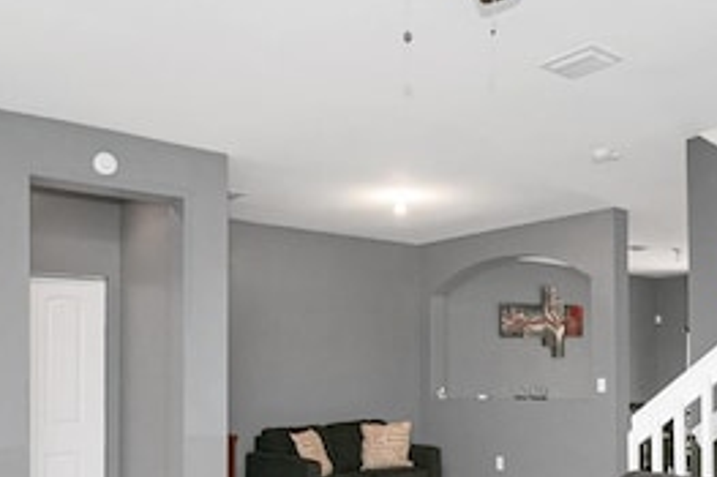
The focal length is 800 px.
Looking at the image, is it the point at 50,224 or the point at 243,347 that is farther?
the point at 243,347

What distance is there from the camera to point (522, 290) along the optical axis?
8.68 metres

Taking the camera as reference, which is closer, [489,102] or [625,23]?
[625,23]

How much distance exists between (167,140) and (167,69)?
3.79 feet

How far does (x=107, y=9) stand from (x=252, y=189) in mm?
2933

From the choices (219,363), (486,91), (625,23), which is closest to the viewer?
(625,23)

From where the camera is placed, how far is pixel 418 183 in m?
5.95

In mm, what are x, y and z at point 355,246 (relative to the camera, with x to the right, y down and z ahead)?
(2, 117, 8103)

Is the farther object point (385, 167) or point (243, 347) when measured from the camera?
point (243, 347)

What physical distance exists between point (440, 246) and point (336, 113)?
13.3 ft

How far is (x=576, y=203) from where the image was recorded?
21.6 ft

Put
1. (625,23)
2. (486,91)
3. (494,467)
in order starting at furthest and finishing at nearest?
(494,467)
(486,91)
(625,23)

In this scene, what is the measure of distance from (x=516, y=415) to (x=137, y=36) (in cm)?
513

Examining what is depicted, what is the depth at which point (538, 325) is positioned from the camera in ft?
27.0

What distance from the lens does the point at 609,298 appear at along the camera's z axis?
21.6 feet

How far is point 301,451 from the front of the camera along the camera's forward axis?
6.64 meters

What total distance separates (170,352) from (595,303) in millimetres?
3604

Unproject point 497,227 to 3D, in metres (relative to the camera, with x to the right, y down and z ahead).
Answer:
(1.34, -0.08, 7.58)

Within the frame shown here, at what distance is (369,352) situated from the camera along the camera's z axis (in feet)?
26.3

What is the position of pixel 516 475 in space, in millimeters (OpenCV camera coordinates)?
(1515, 2260, 7255)

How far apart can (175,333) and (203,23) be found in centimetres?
220

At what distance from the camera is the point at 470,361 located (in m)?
8.50

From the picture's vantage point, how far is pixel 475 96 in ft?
13.7
